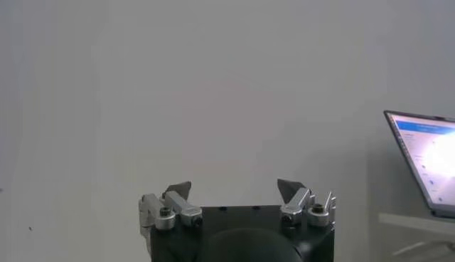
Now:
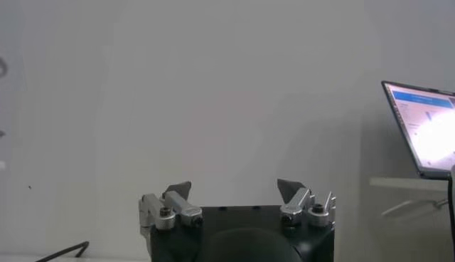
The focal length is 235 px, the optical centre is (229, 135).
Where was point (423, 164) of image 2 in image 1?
[434, 201]
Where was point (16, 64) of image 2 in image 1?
[24, 106]
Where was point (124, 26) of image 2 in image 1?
[127, 66]
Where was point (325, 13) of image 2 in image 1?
[323, 45]
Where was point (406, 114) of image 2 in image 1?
[411, 146]
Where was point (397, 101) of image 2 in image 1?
[401, 131]
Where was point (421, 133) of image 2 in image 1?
[430, 165]
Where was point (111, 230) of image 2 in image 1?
out of view
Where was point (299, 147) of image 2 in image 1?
[303, 180]
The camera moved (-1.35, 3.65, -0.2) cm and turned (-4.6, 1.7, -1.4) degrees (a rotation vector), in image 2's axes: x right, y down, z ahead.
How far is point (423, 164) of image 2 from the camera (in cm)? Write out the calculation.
Same point in image 1: (434, 201)
Lens distortion: small
Corrected for the turn = (434, 201) rotated by (4.6, -1.7, 1.4) degrees = (417, 184)
Disparity in y = 184 − 164 = 20 px
Pixels from centre = 184 − 135 = 49 px
Depth = (focal length × move down − pixels from centre × move ahead) / disparity = (235 × 3.65 − 49 × (-0.2)) / 20 = (857.75 − (-9.8)) / 20 = 867.55 / 20 = 43.4 cm
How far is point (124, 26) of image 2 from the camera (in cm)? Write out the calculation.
Same point in image 1: (127, 66)
Lens distortion: small
Corrected for the turn = (127, 66) rotated by (4.6, -1.7, 1.4) degrees = (118, 41)
Disparity in y = 41 − 26 = 15 px
Pixels from centre = 41 − 135 = -94 px
Depth = (focal length × move down − pixels from centre × move ahead) / disparity = (235 × 3.65 − (-94) × (-0.2)) / 15 = (857.75 − 18.8) / 15 = 838.95 / 15 = 55.9 cm
